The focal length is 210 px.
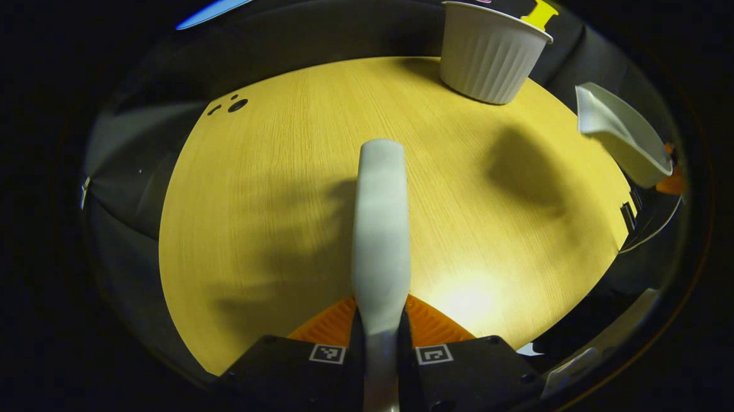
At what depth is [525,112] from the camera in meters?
0.27

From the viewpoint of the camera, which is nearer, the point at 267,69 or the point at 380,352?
the point at 380,352

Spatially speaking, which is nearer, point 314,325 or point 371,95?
point 314,325

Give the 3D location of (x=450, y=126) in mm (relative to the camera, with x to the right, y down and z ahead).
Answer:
(116, -126, 245)

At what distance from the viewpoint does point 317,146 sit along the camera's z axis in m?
0.23

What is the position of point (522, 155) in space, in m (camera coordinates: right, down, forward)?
(0.234, -0.088, 0.229)

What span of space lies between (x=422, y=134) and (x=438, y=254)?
6.62 inches

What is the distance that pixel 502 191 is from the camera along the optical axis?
8.08 inches

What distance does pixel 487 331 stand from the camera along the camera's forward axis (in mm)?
140

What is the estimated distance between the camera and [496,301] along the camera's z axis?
0.15 metres

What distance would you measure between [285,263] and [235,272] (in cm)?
6.6

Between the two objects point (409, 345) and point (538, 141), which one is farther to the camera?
point (538, 141)

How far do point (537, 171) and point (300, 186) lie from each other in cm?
32.6

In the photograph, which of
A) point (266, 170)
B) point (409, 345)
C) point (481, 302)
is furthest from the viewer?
point (266, 170)

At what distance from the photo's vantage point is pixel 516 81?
0.688ft

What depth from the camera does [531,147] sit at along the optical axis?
236 millimetres

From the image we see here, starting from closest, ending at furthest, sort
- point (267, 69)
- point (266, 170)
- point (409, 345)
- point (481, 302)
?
point (409, 345) → point (481, 302) → point (266, 170) → point (267, 69)

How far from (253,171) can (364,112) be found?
177mm

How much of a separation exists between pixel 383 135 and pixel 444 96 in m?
0.16

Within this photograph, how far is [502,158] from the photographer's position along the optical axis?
225mm

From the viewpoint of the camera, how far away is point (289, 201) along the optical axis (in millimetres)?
205

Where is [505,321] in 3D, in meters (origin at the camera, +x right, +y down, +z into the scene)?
(0.143, 0.139, 0.141)

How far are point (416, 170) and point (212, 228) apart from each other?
10.22 inches
